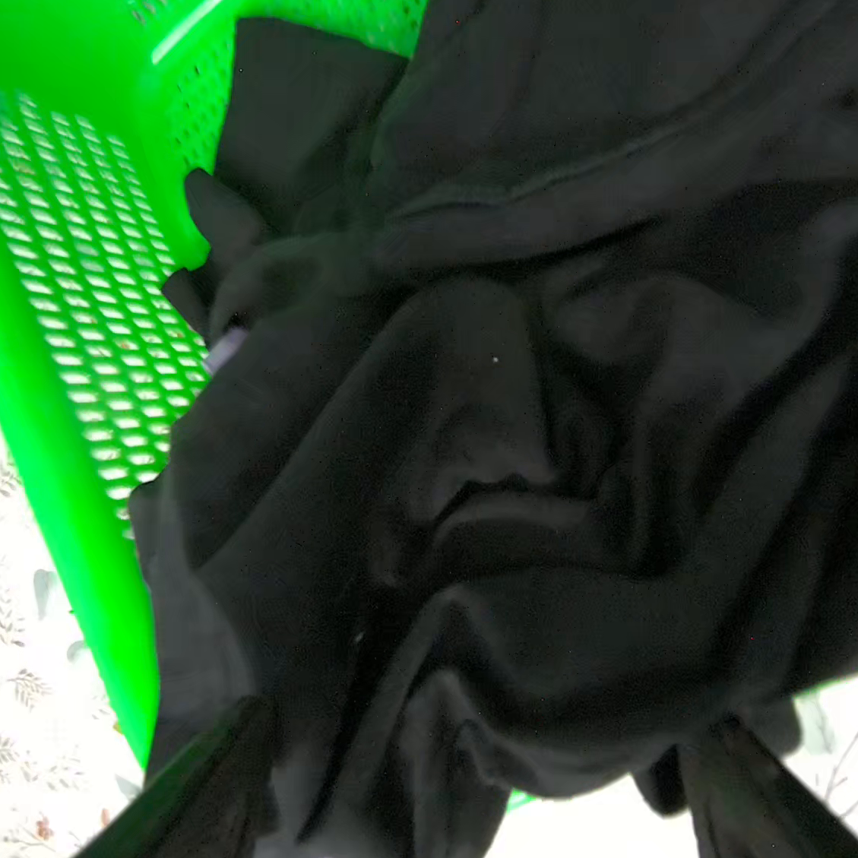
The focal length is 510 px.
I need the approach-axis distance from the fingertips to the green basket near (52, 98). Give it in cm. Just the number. 21.7
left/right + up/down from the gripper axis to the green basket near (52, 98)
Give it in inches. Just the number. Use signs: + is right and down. -7.7, -4.4
